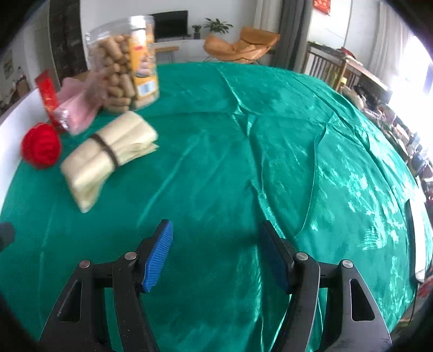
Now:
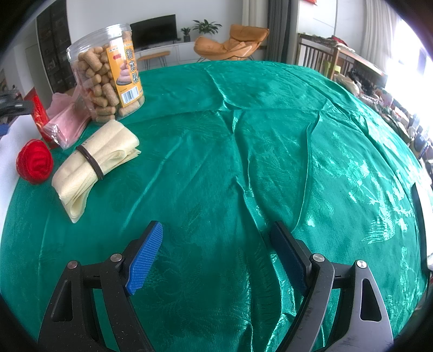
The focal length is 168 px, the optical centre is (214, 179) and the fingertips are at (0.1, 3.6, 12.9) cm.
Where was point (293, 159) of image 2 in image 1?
[302, 167]
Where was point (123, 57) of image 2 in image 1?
[144, 49]
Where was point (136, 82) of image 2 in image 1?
[153, 76]
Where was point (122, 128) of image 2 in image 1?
[141, 120]
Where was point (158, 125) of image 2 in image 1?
[175, 122]
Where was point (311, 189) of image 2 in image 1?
[316, 197]
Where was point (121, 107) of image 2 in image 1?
[136, 99]
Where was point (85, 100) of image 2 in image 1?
[99, 88]
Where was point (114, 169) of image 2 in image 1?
[131, 161]
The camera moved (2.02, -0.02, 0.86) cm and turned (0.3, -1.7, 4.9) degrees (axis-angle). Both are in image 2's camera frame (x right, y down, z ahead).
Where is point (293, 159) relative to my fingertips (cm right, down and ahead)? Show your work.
In image 1: (302, 167)
Lens distortion: too large to triangulate
Estimated depth ≈ 15.9 cm
Right of the camera ≈ 8.3 cm
Down from the camera ≈ -2.1 cm
Offset = (right, down, depth) − fingertips = (8.3, -2.1, 15.9) − (0.1, 3.6, 12.9) = (8.2, -5.7, 3.0) cm
Would the fingertips close on that exact spot? no
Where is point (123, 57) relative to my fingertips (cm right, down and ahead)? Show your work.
In image 1: (144, 49)
Lens distortion: too large to triangulate
Estimated depth ≈ 16.4 cm
Right of the camera ≈ -12.8 cm
Down from the camera ≈ -17.3 cm
Offset = (right, down, depth) − fingertips = (-12.8, -17.3, 16.4) − (0.1, 3.6, 12.9) = (-12.9, -20.9, 3.5) cm
Would the fingertips close on that exact spot? no
